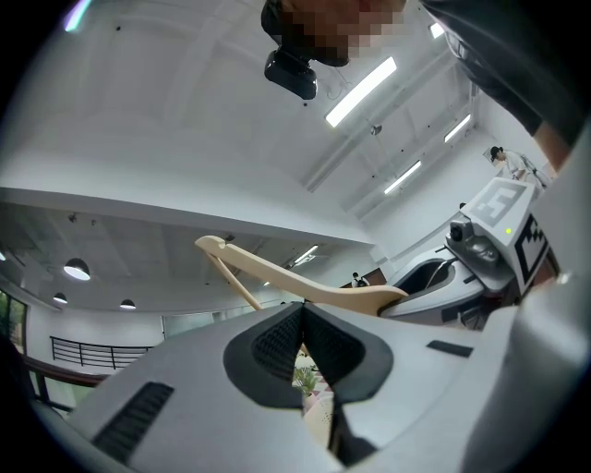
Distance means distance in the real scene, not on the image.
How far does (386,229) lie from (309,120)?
151.53 inches

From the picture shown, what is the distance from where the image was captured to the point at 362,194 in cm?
373.0

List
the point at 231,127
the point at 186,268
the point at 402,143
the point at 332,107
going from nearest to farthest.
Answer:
the point at 332,107
the point at 231,127
the point at 402,143
the point at 186,268

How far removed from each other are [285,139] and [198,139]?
1.47 meters

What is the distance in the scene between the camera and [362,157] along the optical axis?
9.349 feet

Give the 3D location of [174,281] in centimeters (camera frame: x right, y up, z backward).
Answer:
(-475.8, -176.6, -420.0)

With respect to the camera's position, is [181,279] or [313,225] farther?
[181,279]

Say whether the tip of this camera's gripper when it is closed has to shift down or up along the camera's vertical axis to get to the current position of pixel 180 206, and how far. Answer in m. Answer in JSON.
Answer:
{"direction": "up", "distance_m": 0.308}

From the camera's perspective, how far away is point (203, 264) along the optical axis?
4206mm

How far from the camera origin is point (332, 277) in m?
5.49

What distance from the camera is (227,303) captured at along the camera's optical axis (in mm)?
5207

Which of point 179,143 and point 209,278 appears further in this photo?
point 209,278

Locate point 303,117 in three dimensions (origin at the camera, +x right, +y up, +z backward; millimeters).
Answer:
(92, 2025, -1987)

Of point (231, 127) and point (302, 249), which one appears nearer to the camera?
point (231, 127)

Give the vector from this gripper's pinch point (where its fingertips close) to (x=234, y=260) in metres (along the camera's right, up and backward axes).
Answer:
(-0.078, 0.026, -0.035)

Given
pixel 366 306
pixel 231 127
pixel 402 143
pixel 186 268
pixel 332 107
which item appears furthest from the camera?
pixel 186 268

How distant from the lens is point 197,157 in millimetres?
1433

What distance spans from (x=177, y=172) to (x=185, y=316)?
6.22 meters

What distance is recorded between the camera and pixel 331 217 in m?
3.02

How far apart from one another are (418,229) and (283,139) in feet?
14.36

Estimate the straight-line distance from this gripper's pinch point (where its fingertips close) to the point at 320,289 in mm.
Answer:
22

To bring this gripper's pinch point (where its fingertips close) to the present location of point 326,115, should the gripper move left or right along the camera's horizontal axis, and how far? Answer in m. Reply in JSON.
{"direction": "right", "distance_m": 0.329}

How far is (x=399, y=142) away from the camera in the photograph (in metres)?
2.66

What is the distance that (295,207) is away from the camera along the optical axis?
226.6cm

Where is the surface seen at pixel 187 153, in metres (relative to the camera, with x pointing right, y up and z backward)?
(-1.400, 1.041, -1.359)

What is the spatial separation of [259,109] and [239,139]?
0.60 meters

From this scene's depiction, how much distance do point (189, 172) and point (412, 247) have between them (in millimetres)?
5399
